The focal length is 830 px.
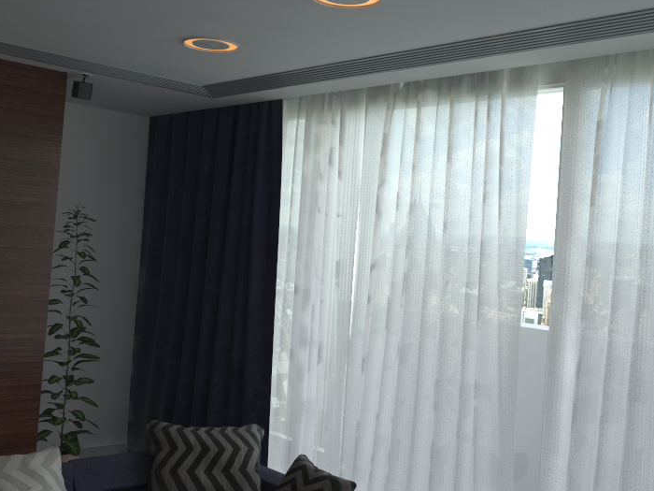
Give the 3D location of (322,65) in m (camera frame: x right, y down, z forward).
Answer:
(-0.02, -0.88, 4.01)

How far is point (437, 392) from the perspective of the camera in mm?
4117

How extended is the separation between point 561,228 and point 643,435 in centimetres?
91

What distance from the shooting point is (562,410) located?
143 inches

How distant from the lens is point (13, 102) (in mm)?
4439

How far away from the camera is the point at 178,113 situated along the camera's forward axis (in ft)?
19.3

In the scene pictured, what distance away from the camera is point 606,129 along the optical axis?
11.3ft

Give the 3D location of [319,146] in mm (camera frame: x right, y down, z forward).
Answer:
(-48, -597, 4952)

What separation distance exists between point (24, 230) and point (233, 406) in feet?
5.61

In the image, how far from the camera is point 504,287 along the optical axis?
3.90 metres

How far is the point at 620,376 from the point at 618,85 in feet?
3.97

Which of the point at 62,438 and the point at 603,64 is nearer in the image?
the point at 603,64

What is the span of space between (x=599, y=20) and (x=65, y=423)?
455 cm

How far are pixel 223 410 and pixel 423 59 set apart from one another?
9.00ft

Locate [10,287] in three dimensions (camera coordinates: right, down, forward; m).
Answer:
(-1.73, 0.23, 4.48)

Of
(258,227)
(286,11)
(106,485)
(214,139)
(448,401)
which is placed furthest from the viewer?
(214,139)

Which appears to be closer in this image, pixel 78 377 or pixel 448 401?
pixel 448 401

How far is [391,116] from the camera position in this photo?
4.44 metres

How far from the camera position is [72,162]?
19.0 feet

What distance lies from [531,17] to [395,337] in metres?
1.98

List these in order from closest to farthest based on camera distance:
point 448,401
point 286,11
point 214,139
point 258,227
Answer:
point 286,11 < point 448,401 < point 258,227 < point 214,139

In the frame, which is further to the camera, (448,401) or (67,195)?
(67,195)

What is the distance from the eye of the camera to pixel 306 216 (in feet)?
16.2
